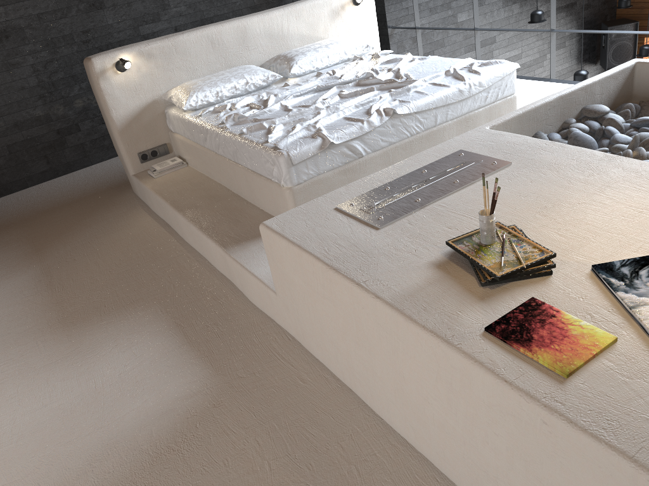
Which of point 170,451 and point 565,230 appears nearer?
point 565,230

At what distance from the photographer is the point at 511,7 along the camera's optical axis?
790 centimetres

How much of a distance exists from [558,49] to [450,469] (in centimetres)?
853

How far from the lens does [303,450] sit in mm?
1987

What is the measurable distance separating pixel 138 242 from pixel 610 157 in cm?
288

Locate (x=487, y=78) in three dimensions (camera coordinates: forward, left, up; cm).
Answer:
(351, -102, 102)

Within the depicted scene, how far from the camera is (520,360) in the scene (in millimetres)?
1361

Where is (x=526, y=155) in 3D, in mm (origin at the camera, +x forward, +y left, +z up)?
(2415, -867, 369)

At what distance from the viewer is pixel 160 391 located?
241cm

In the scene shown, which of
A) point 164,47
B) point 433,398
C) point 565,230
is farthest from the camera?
point 164,47

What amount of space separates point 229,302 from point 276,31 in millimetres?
2770

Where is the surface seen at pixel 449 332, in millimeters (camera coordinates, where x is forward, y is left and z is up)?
(1501, -333, -243)

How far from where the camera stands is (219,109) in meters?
3.95

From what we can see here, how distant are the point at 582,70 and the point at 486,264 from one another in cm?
523

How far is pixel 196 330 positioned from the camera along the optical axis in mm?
2767

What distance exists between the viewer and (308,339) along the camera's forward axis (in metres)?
2.40

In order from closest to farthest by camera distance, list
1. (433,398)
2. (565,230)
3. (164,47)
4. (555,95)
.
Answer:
1. (433,398)
2. (565,230)
3. (555,95)
4. (164,47)

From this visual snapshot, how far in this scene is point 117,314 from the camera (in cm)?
304

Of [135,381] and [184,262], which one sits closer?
[135,381]

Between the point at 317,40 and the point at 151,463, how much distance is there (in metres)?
3.94

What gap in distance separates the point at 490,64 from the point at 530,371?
9.28ft

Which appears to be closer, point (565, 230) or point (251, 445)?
point (565, 230)

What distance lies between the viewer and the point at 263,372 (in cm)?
240
